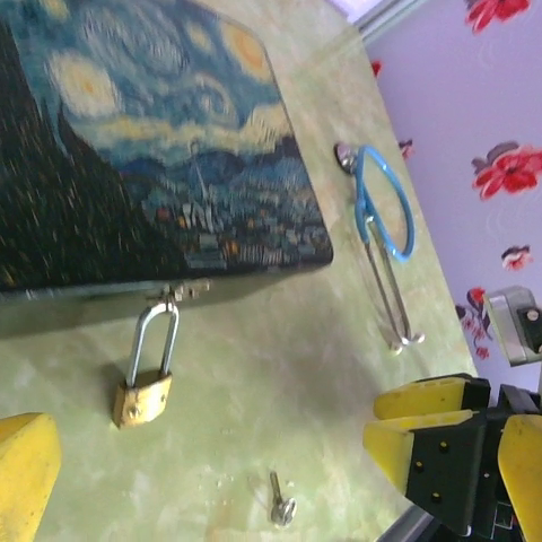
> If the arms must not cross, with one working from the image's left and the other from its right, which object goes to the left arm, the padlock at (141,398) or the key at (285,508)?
the padlock
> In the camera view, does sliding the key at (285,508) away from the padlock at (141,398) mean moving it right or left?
right
